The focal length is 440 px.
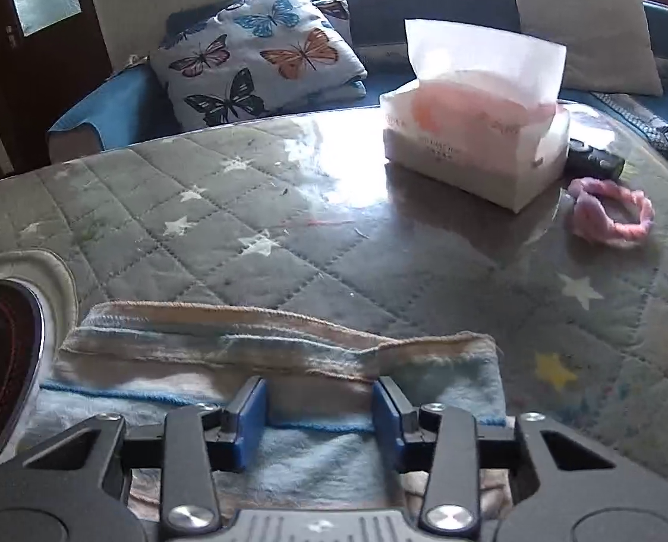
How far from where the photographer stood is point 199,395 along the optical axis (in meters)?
0.158

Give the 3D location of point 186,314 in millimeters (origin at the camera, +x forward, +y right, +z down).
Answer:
(187, -65, 19)

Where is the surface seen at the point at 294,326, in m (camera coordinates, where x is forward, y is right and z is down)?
(0.177, -0.016, 0.022)

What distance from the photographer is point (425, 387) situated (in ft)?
0.499

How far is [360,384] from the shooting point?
15.5 cm

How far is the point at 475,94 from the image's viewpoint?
0.271 meters

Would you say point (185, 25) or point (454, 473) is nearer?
point (454, 473)

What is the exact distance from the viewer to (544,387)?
17.5cm

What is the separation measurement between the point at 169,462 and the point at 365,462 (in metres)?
0.082

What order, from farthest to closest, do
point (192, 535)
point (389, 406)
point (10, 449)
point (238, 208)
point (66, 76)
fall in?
point (66, 76), point (238, 208), point (10, 449), point (389, 406), point (192, 535)

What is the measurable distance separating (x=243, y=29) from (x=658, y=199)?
53.73 inches

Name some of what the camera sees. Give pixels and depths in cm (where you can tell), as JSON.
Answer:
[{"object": "tissue box", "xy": [473, 138], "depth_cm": 26.7}, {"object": "pink hair band", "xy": [611, 215]}, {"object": "cloth", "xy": [213, 345], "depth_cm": 17.3}, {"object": "quilted round table", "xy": [260, 202], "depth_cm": 31.5}, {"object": "butterfly pillow", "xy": [260, 48], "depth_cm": 126.2}]

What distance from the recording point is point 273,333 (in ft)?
0.565

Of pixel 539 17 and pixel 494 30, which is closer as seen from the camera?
pixel 494 30

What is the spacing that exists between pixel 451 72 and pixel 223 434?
11.41 inches

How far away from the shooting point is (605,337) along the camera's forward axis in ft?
0.620

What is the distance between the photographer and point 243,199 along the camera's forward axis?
1.056 feet

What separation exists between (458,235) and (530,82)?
11.8 centimetres
